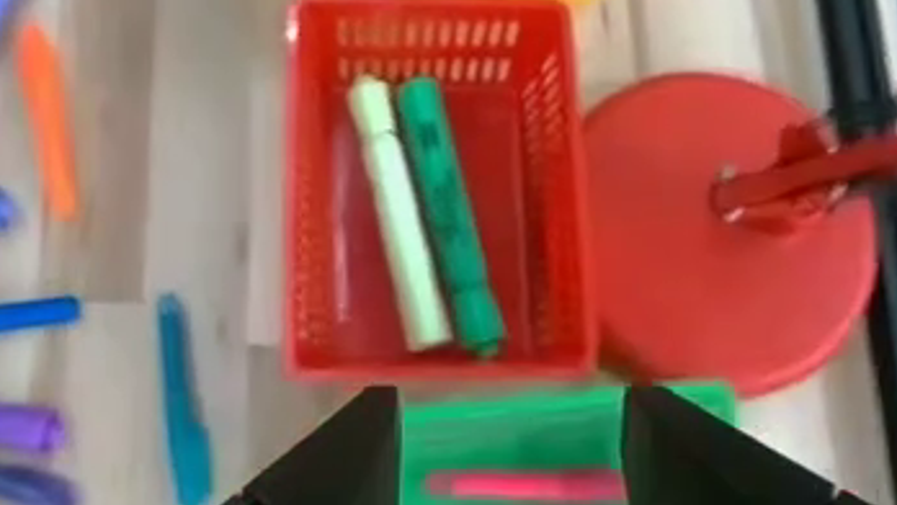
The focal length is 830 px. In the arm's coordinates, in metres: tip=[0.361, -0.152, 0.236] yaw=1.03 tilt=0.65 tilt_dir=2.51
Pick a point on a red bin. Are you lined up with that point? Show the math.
Red bin: pixel (491, 42)
Spot straight below the gripper: (428, 481)
Offset right in the picture ≈ 0.022 m
Offset up in the picture ≈ 0.180 m
Picture right, in the arm's axes = (cos(yaw), sin(yaw)) = (cos(1.03), sin(1.03)) = (0.515, 0.857)
Picture up, in the arm's axes = (-sin(yaw), cos(yaw)) = (-0.857, 0.515)
Move = offset right × picture right + offset up × picture up = 0.022 × (0.515, 0.857) + 0.180 × (-0.857, 0.515) = (-0.143, 0.112) m
Target = tip + move = (0.361, -0.152) + (-0.143, 0.112) = (0.218, -0.040) m
Distance to move = √((-0.143)² + 0.112²) = 0.182 m
Lined up (within 0.02 m)? 0.182 ≥ 0.02, so no
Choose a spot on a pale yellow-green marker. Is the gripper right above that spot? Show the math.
Pale yellow-green marker: pixel (421, 310)
Spot straight below the gripper: (428, 481)
Offset right in the picture ≈ -0.004 m
Offset up in the picture ≈ 0.067 m
Picture right, in the arm's axes = (cos(yaw), sin(yaw)) = (cos(1.03), sin(1.03)) = (0.515, 0.857)
Picture up, in the arm's axes = (-sin(yaw), cos(yaw)) = (-0.857, 0.515)
Move = offset right × picture right + offset up × picture up = -0.004 × (0.515, 0.857) + 0.067 × (-0.857, 0.515) = (-0.059, 0.031) m
Target = tip + move = (0.361, -0.152) + (-0.059, 0.031) = (0.302, -0.121) m
Distance to move = √((-0.059)² + 0.031²) = 0.067 m
Lined up (within 0.02 m)? 0.067 ≥ 0.02, so no
